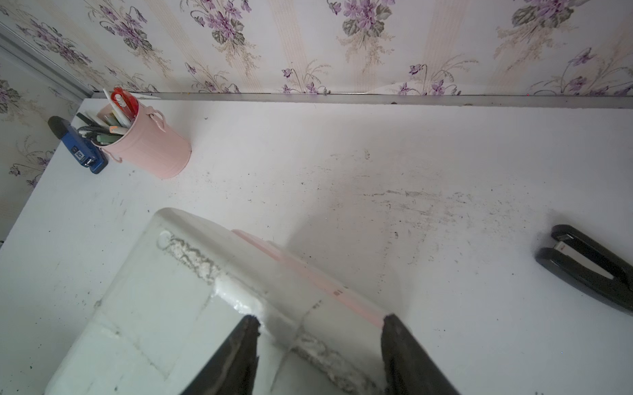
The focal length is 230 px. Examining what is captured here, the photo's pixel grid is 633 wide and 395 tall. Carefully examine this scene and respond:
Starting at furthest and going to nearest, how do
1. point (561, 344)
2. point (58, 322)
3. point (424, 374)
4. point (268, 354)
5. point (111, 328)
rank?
point (58, 322) > point (561, 344) > point (111, 328) > point (268, 354) > point (424, 374)

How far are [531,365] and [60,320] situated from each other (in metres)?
0.703

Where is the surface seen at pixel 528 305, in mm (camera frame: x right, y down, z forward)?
(248, 118, 270)

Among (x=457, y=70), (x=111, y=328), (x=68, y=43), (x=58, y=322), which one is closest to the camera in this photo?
(x=111, y=328)

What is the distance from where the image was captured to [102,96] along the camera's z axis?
1.963 ft

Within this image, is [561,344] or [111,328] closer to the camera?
[111,328]

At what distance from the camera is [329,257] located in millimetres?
335

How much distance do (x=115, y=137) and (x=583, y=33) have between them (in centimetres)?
66.6

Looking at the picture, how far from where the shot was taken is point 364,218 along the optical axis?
0.343 meters

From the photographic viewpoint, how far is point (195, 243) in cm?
12.0

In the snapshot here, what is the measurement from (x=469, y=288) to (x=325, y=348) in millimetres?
275

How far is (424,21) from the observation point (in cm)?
31.7

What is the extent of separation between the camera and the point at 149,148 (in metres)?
0.383

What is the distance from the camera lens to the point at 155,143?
386 millimetres

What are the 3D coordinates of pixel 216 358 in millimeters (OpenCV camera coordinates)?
(-30, 46, 70)

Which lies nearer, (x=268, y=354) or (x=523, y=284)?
(x=268, y=354)

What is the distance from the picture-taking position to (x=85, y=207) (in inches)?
18.53

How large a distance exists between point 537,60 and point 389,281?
36.4 cm

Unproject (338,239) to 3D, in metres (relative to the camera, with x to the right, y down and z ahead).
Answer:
(0.033, 0.058, 0.341)

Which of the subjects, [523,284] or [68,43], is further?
[68,43]

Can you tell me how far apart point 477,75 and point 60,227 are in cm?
82.8

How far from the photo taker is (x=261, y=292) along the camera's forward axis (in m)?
0.105

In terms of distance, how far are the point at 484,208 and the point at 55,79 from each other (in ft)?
3.160
